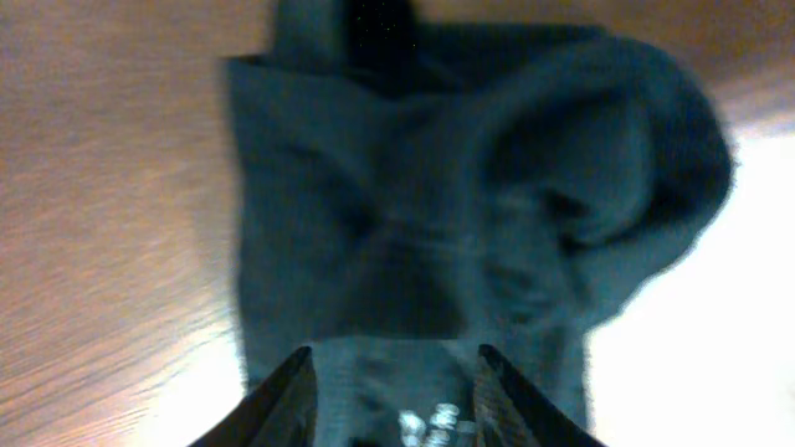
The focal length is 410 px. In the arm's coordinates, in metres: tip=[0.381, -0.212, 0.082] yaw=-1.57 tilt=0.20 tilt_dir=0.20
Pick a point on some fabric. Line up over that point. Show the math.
Fabric: at (487, 165)
Where the gripper would land: (405, 248)
Gap right in the picture ≈ 0.032 m
Gap up in the picture ≈ 0.039 m
Picture right, in the arm's axes = (cos(yaw), sin(yaw)) = (cos(-1.57), sin(-1.57)) = (0.001, -1.000)
Picture up, in the arm's axes = (-sin(yaw), cos(yaw)) = (1.000, 0.001)
Move = gap right × picture right + gap up × picture up = 0.032 × (0.001, -1.000) + 0.039 × (1.000, 0.001) = (0.039, -0.032) m
Goal = tip + move = (0.381, -0.212) + (0.039, -0.032) = (0.420, -0.244) m
Length of the move = √(0.039² + (-0.032)²) = 0.050 m
Already lined up (within 0.02 m)? 0.050 ≥ 0.02, so no
